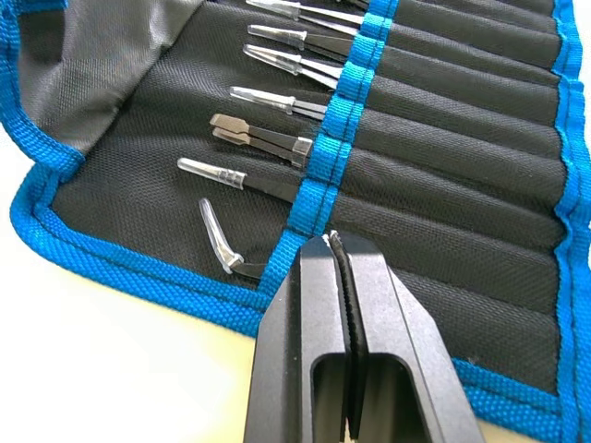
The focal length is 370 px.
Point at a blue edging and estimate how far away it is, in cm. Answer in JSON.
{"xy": [573, 208], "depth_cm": 11.7}
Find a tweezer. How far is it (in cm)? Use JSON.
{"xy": [233, 129], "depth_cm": 12.3}
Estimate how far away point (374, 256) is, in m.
0.077
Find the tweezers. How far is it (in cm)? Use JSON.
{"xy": [335, 48], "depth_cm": 14.4}
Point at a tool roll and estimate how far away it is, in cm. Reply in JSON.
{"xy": [448, 157], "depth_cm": 12.2}
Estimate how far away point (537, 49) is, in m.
0.158
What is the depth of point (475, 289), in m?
0.107
